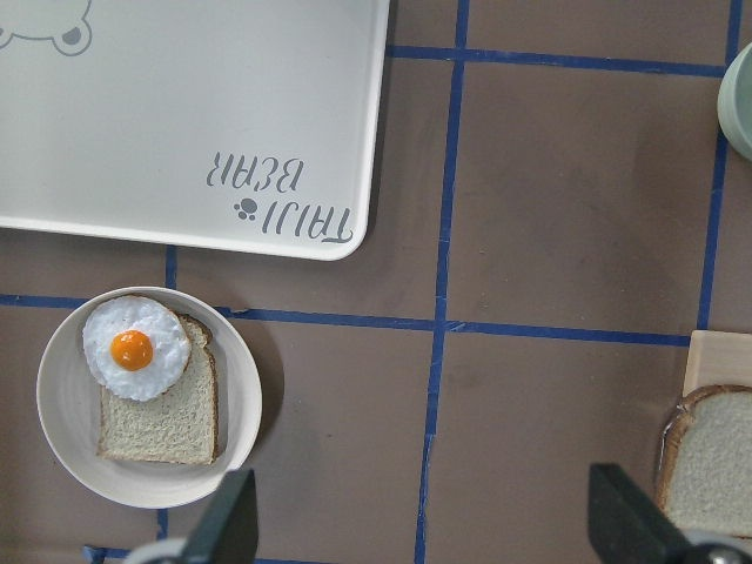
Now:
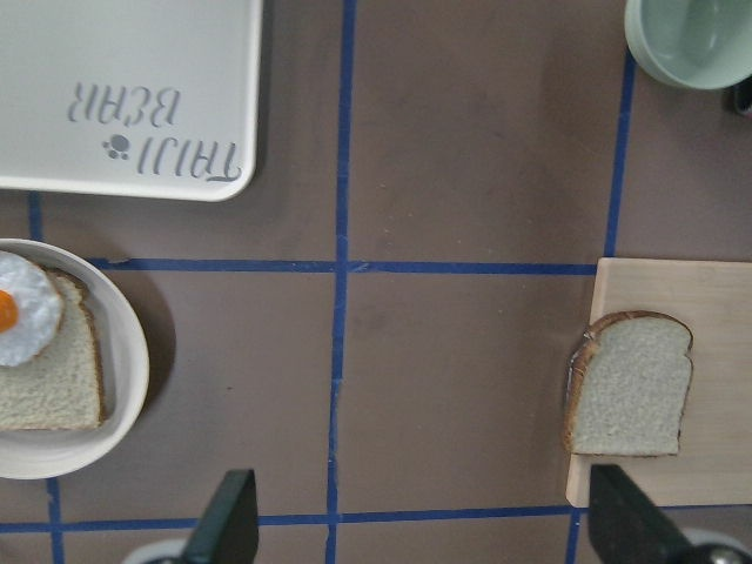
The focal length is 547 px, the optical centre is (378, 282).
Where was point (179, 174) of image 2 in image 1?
[298, 234]
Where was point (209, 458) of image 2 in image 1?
[304, 502]
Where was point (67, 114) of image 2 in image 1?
[206, 179]
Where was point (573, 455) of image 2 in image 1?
hidden
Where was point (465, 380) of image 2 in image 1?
[555, 443]
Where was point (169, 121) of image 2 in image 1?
[293, 188]
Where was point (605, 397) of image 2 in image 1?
[700, 470]
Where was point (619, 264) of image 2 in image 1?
[713, 338]
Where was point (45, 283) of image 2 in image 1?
[177, 328]
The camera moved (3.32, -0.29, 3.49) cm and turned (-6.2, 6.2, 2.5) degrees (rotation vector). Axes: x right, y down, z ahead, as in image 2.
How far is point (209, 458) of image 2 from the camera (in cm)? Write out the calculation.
Same point in image 1: (304, 502)
Lens distortion: small
Corrected for the turn = (304, 502) rotated by (6.2, -6.2, -2.5) degrees = (255, 444)
Disparity in x = 255 − 209 = 46 px
Pixels from centre = 255 − 378 = -123 px
Depth = (focal length × move right − pixels from centre × move ahead) / disparity = (547 × 3.32 − (-123) × 3.49) / 46 = (1816.04 − (-429.27)) / 46 = 2245.31 / 46 = 48.8 cm
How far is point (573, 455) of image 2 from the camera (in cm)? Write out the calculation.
Same point in image 1: hidden, so can't triangulate
Depth by eye ≈ 50.9 cm
